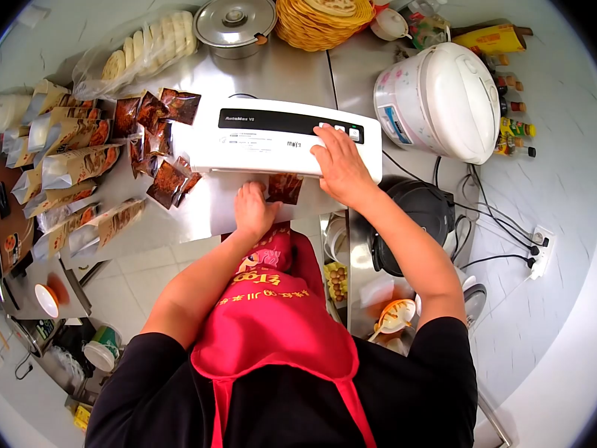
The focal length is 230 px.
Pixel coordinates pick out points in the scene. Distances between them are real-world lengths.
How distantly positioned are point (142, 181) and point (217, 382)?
0.51 metres

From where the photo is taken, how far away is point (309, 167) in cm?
41.8

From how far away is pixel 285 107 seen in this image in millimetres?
407

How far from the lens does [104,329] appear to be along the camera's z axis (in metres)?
1.26

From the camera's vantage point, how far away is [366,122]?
43.9cm

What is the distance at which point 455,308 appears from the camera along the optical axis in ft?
0.92

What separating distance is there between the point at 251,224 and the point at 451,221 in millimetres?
589

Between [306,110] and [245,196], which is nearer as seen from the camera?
[306,110]

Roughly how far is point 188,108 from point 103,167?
245 mm

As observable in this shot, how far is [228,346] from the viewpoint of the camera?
0.24m

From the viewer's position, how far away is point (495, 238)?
26.06 inches

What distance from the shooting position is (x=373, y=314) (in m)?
0.77

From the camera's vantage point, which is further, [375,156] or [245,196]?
[245,196]

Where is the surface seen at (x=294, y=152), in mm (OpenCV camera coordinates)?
(-7, -133, 410)

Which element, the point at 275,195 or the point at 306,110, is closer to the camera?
the point at 306,110

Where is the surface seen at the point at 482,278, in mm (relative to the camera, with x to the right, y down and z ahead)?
(805, 222, 738)

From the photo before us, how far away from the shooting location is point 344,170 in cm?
37.4

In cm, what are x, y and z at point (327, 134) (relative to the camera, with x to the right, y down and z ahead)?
(5.1, -15.3, 36.9)

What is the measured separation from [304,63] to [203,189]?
1.426 ft

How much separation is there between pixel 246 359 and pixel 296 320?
104 millimetres

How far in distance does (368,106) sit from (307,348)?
56.5cm
